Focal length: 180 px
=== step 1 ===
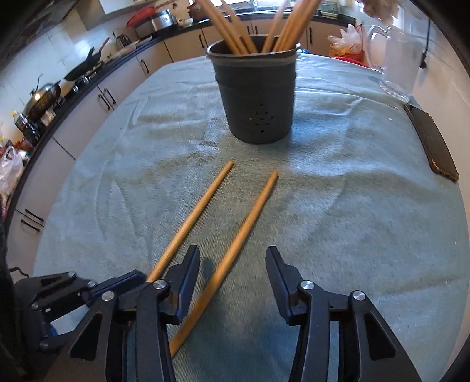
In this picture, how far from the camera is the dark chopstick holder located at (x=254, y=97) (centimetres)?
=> 13.2
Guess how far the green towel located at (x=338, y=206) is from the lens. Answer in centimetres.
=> 13.8
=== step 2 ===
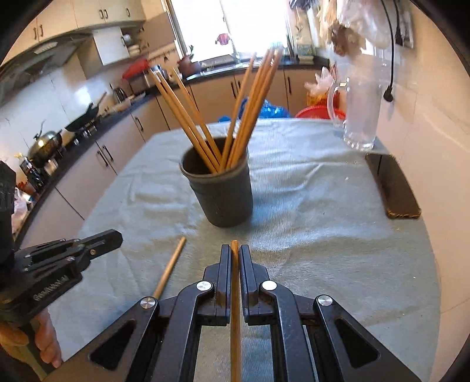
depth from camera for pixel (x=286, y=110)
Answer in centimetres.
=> 121.2
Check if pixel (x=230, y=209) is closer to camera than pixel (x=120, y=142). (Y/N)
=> Y.
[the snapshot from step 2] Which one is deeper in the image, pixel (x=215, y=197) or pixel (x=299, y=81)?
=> pixel (x=299, y=81)
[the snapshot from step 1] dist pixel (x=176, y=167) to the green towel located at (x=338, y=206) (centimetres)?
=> 16.9
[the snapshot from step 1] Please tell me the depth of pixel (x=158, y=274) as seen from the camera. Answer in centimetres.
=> 13.7
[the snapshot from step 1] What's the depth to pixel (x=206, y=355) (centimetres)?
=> 10.2
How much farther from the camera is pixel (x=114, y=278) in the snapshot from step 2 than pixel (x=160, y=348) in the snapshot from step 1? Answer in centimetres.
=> 18.3
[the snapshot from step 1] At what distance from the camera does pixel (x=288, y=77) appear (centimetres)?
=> 11.7
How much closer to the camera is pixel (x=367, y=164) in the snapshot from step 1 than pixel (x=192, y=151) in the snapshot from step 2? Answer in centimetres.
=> 7.5
